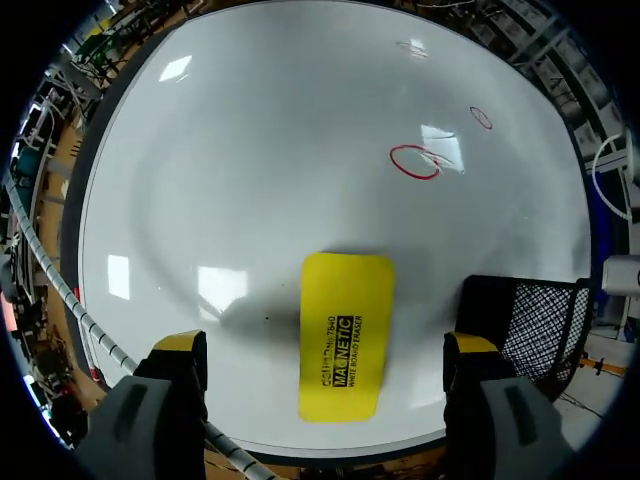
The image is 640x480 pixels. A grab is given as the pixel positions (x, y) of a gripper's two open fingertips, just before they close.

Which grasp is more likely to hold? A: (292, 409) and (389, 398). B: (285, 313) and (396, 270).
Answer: B

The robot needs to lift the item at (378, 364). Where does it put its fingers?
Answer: [[284, 338], [393, 339]]

